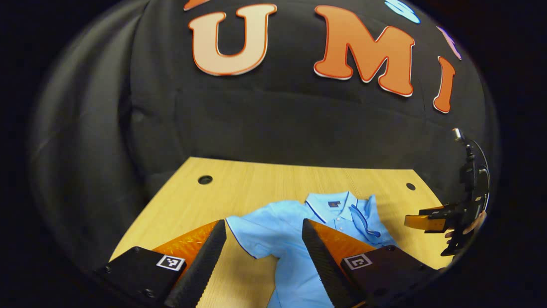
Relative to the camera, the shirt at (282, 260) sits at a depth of 264 millimetres.
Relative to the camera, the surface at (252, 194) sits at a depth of 465 millimetres.
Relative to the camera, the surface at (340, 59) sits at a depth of 335 millimetres.
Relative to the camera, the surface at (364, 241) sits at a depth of 298 millimetres.
